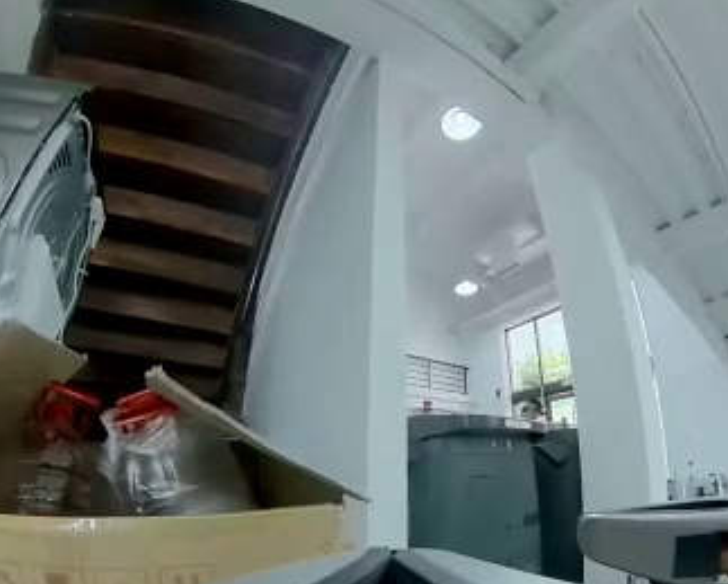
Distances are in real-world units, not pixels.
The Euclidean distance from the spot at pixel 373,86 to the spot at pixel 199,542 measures 5 feet.
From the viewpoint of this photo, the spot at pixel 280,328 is 5 feet away.
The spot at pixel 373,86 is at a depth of 4 feet.
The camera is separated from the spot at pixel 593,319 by 4 feet.
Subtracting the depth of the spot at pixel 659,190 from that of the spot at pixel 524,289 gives 13 feet.
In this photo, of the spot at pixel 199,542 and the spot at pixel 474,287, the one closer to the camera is the spot at pixel 199,542.
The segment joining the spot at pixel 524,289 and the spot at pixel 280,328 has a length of 18 feet.
